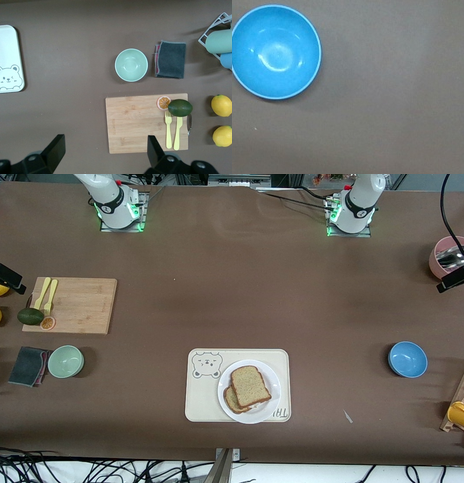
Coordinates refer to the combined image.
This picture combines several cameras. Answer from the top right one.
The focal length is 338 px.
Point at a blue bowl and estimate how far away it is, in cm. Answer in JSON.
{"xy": [275, 51], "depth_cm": 52.2}
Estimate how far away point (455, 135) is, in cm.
57.1
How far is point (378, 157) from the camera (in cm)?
57.0
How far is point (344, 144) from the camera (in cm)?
56.4
